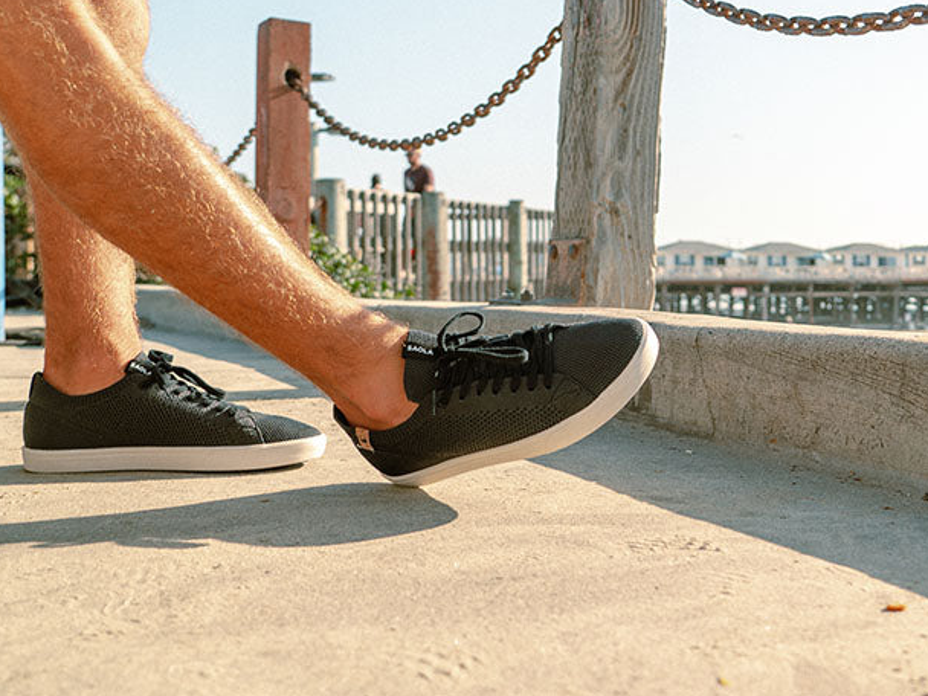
Question: What's the distance from my viewpoint to the point at (918, 420)?
Answer: 1.29 metres.

Question: Depth to the weathered wood post at pixel (608, 80), please.
Answer: 2.14 metres.

Question: Determine whether the black sneaker at pixel (504, 394) is located at a distance greater than 0.9 metres from the camera. True or false?
Answer: True.

Question: Now find how far the weathered wood post at pixel (608, 80) is from the black sneaker at pixel (504, 394).
Answer: 1.05 metres.

